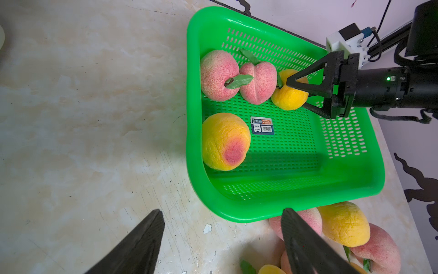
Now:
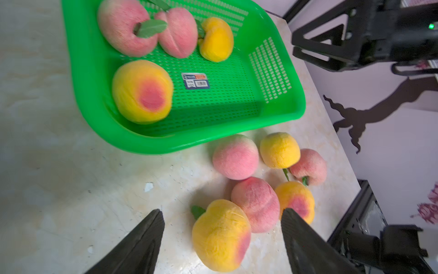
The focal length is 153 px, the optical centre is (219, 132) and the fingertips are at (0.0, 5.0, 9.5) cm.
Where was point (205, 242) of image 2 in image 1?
out of view
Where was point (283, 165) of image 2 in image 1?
[347, 244]
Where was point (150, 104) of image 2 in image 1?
[231, 159]
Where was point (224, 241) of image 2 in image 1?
out of view
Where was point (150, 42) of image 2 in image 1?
[234, 91]
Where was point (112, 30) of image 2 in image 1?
[209, 82]
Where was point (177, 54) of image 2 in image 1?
[253, 102]
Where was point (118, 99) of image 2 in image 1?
[205, 148]
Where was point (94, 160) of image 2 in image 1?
[170, 192]
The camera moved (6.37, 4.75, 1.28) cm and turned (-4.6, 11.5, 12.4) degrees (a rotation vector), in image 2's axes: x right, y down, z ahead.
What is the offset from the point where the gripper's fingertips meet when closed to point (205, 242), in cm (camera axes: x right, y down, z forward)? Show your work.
Same point in image 1: out of view, so can't triangulate
Depth ≈ 18.2 cm
Right of the camera ≈ -1.7 cm
Down from the camera ≈ 12.3 cm
Offset = (right, down, depth) - fingertips = (-1.7, 12.3, 18.2) - (0.0, 5.0, 9.5) = (-1.7, 7.3, 8.7) cm
If I closed now, would that point be between the fingertips? no
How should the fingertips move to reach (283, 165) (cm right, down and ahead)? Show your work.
Same point in image 1: (347, 244)
Lens distortion: small
Corrected for the turn = (347, 244) rotated by (4.6, -11.5, -12.4) degrees = (313, 192)
Parallax in x = 313 - 283 = 30 px
Pixels from centre = 313 - 219 = 94 px
Depth = (focal length * move right - pixels from centre * move ahead) / parallax = (153 * 6.37 - 94 * 1.28) / 30 = (974.61 - 120.32) / 30 = 854.29 / 30 = 28.5 cm
Right of the camera ≈ 11.8 cm
Down from the camera ≈ 5.9 cm
Offset = (right, down, depth) - fingertips = (11.8, 5.9, 28.5) - (0.0, 5.0, 9.5) = (11.8, 0.9, 19.0) cm
If I closed now, would that point be between the fingertips? no
